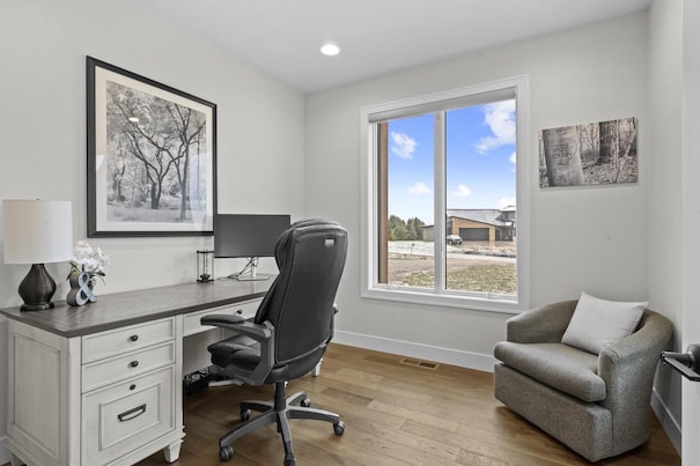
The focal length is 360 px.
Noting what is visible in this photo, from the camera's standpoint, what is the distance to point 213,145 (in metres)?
3.06

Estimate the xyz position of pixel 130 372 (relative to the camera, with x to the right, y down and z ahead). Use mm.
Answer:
(-1045, 666, 1737)

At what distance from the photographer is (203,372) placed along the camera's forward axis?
9.44 feet

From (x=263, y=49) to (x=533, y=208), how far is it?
8.75 feet

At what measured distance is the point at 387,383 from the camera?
9.45 ft

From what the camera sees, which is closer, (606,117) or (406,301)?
(606,117)

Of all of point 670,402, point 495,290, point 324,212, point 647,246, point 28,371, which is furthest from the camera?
point 324,212

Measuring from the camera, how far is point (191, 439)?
2113 mm

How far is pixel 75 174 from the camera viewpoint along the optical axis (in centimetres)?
219

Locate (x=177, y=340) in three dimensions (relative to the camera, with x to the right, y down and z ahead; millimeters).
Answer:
(-914, 572, 1934)

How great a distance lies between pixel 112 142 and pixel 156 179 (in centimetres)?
37

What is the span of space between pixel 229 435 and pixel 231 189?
2.02 meters

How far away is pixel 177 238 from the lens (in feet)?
9.11

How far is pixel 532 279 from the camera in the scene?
2927 mm

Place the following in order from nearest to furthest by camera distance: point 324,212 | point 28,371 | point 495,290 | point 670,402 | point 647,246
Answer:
point 28,371 < point 670,402 < point 647,246 < point 495,290 < point 324,212

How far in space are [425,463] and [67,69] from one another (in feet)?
9.81

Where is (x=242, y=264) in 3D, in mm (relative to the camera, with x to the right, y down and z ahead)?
(-981, 286, 3320)

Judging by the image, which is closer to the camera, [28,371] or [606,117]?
[28,371]

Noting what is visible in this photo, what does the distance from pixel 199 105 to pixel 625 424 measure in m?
3.51

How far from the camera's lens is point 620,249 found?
2.62 meters

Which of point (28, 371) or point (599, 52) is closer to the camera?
point (28, 371)

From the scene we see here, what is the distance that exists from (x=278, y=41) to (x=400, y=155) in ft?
5.11

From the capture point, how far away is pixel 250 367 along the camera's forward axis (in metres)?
1.88
